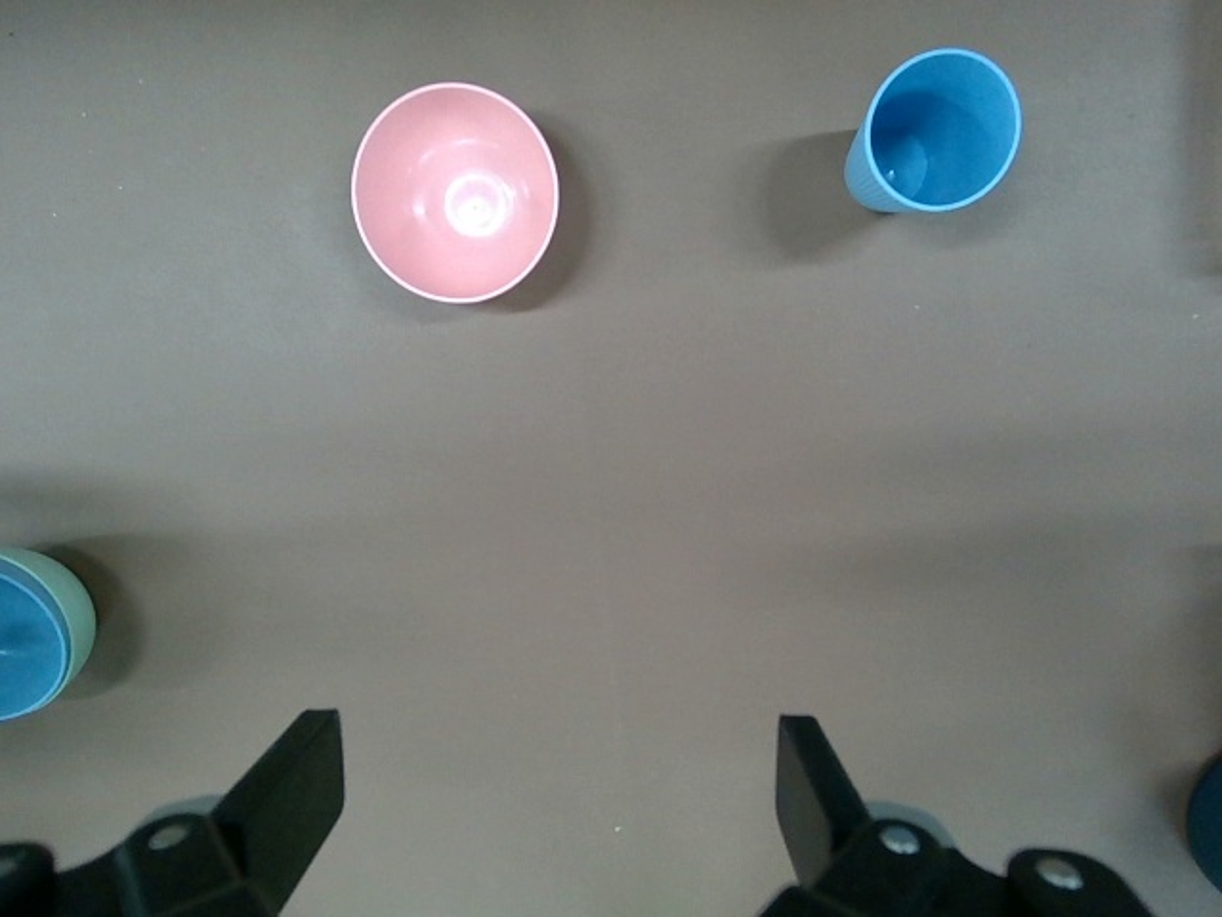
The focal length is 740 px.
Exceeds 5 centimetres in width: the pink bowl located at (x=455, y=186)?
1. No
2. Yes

2. Yes

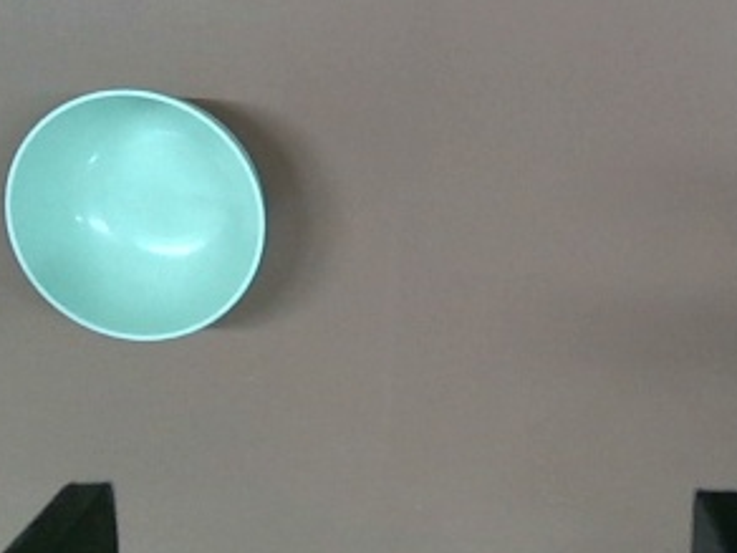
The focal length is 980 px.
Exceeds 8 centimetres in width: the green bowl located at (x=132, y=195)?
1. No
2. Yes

2. Yes

